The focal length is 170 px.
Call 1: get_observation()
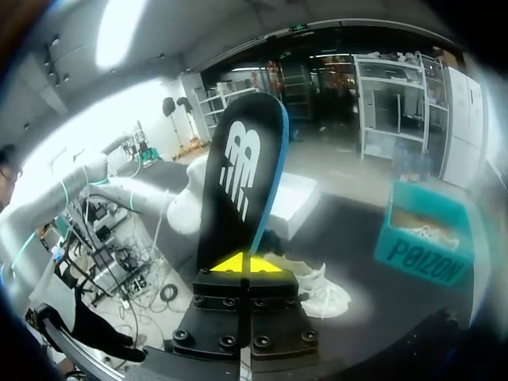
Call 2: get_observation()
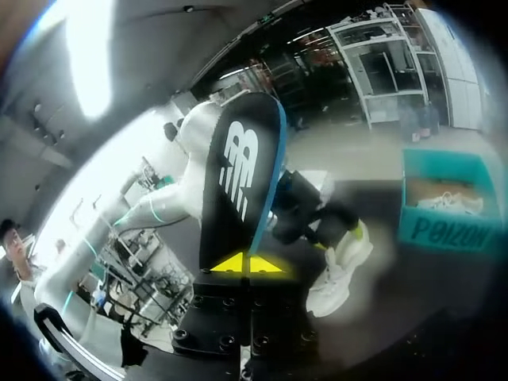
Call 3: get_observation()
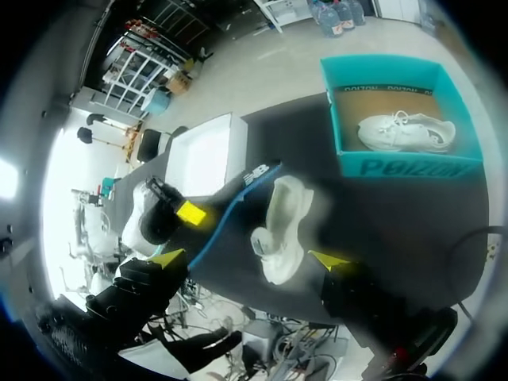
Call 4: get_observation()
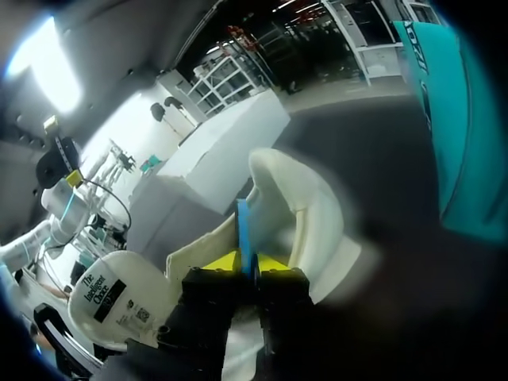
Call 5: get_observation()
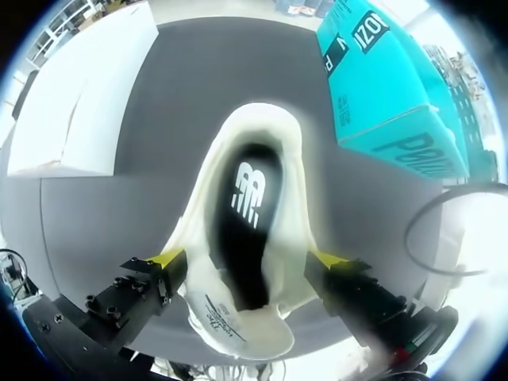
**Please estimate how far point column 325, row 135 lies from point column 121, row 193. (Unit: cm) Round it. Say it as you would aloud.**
twenty-nine centimetres

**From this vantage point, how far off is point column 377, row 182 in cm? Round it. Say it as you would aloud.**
twenty-three centimetres

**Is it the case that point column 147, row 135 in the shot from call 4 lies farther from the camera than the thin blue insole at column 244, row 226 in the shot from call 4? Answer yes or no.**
yes

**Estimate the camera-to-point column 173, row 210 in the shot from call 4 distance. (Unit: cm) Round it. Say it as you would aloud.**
forty-eight centimetres

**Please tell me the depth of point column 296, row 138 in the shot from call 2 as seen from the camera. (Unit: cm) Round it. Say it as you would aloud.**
three hundred thirty-seven centimetres

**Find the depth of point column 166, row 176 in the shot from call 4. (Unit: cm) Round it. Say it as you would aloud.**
thirty-eight centimetres

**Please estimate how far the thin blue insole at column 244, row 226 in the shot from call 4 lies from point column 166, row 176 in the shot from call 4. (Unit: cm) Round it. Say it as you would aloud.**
thirty-four centimetres

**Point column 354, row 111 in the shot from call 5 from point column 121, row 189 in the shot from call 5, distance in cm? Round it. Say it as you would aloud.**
thirty-two centimetres

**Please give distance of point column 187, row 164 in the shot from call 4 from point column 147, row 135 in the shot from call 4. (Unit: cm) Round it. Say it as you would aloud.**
four hundred forty-seven centimetres

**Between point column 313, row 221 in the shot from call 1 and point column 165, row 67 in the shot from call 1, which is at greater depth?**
point column 165, row 67 in the shot from call 1

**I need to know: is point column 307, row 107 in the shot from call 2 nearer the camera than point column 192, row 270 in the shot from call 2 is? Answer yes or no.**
no

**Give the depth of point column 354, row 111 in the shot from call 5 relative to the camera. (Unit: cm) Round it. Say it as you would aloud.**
sixteen centimetres

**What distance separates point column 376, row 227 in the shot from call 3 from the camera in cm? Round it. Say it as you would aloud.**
thirty-two centimetres

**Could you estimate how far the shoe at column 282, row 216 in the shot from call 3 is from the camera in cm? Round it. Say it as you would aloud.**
thirty-eight centimetres

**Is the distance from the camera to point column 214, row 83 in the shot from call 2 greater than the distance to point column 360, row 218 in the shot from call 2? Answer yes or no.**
yes

